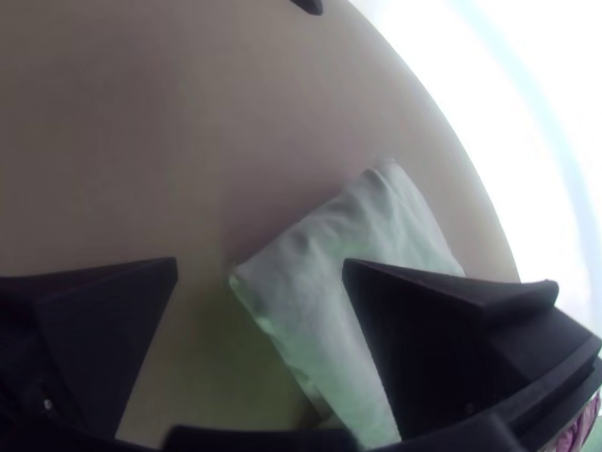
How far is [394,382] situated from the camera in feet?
0.26

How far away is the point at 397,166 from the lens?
198 mm

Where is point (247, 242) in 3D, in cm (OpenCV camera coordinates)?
(-3.2, 1.0, 17.4)

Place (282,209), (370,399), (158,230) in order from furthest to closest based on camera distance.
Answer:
(282,209) → (158,230) → (370,399)

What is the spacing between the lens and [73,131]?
0.13 m

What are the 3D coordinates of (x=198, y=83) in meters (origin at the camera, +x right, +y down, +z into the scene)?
(-0.077, -0.109, 0.191)

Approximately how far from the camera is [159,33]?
0.19 meters

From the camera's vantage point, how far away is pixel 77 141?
0.13m

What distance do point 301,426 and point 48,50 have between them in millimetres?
336

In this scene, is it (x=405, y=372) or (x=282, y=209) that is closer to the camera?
(x=405, y=372)

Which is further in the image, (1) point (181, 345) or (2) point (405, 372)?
(1) point (181, 345)

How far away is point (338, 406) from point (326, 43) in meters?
0.36

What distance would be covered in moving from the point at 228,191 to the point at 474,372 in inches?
6.45

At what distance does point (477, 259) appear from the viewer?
31.6cm

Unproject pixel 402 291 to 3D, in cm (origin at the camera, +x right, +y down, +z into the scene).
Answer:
(2.9, 1.9, 7.6)

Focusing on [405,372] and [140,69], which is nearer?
[405,372]

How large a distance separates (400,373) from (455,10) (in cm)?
55.3

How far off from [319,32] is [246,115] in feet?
0.66

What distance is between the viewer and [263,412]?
146 mm

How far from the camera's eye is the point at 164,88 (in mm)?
174

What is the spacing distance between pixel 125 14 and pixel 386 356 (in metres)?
0.31

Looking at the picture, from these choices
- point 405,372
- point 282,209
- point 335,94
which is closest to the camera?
point 405,372

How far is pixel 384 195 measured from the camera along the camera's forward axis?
0.17 metres
